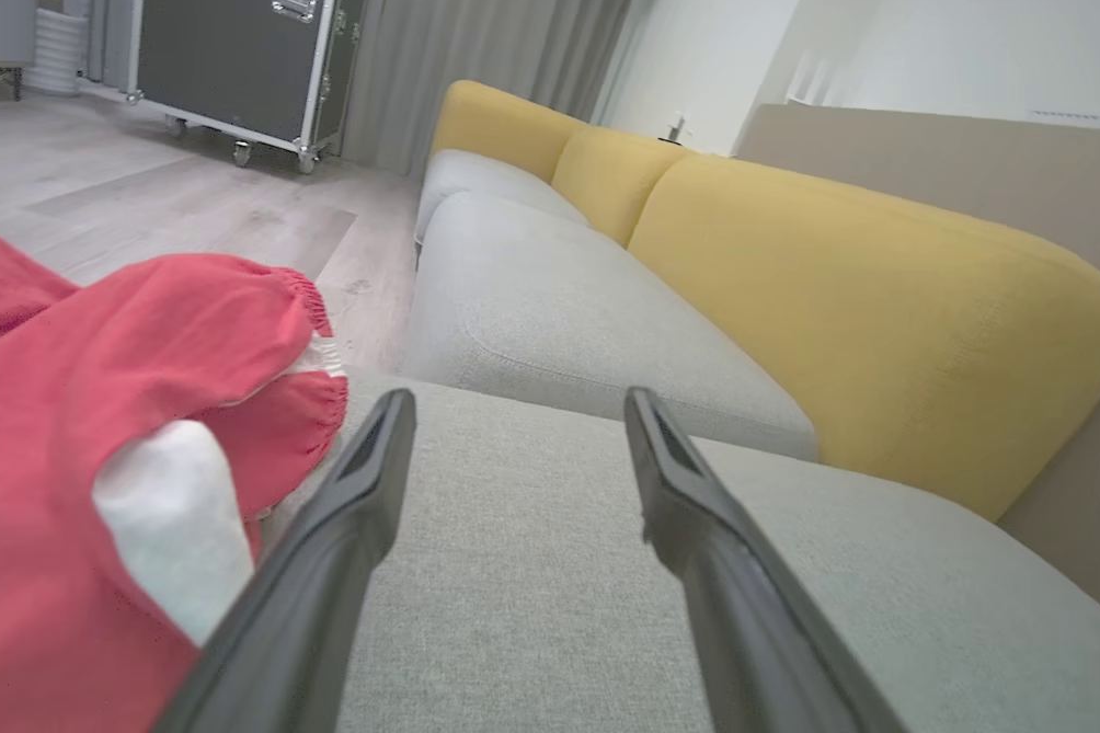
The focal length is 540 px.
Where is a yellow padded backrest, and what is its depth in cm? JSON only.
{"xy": [937, 329], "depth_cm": 69.3}
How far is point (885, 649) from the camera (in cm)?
31.1
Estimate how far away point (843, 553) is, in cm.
40.0
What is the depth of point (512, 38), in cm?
315.5
